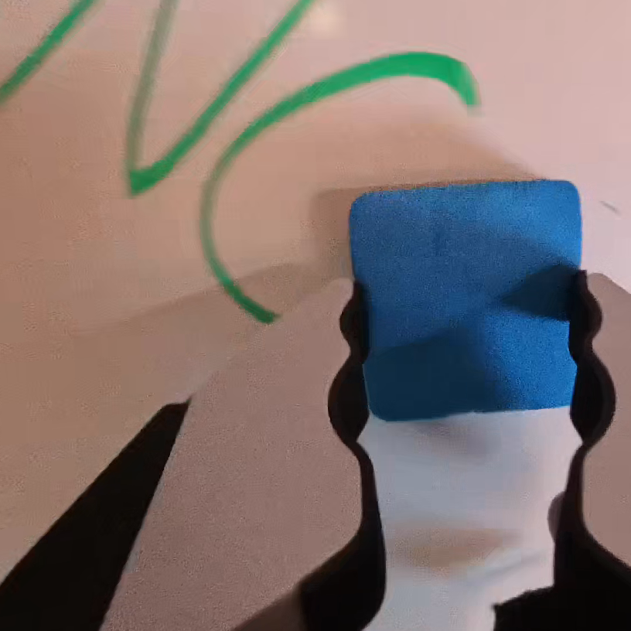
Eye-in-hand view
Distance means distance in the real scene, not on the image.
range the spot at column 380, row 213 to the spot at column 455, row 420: 60 millimetres
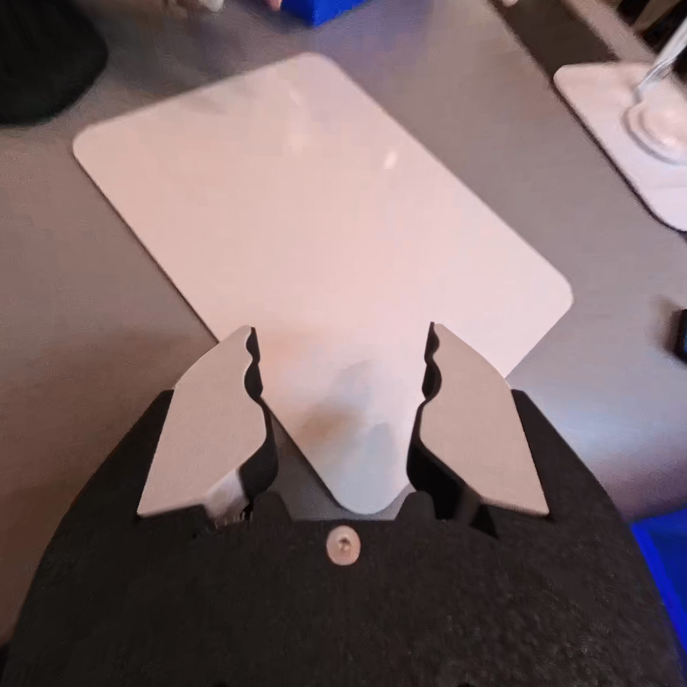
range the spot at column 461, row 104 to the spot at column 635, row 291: 231 millimetres
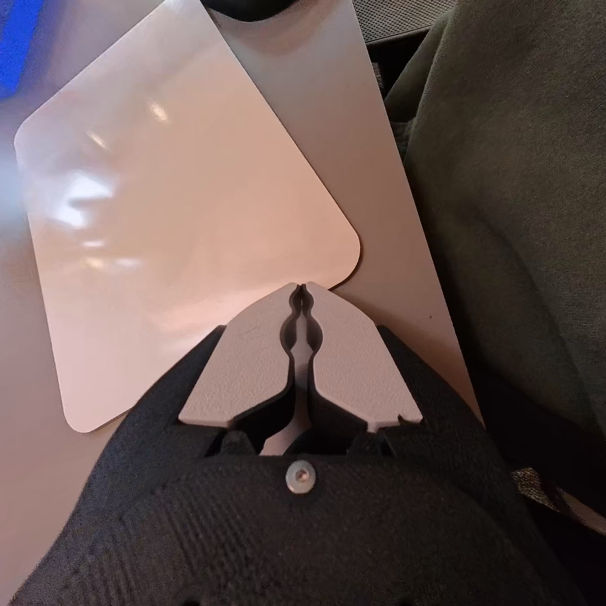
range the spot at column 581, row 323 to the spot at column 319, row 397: 93 millimetres
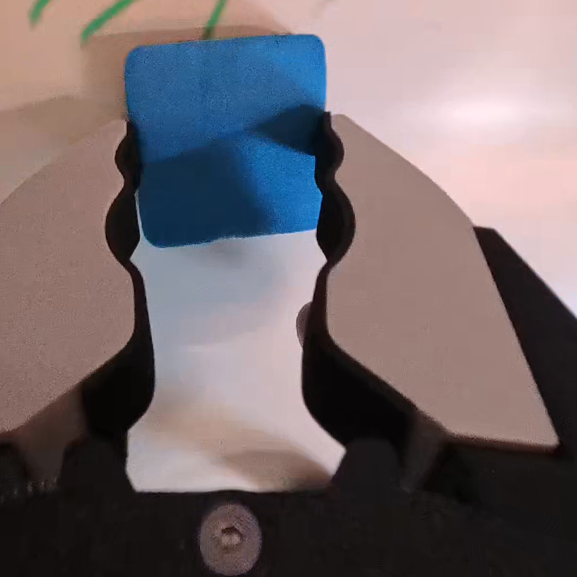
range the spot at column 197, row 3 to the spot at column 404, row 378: 111 millimetres
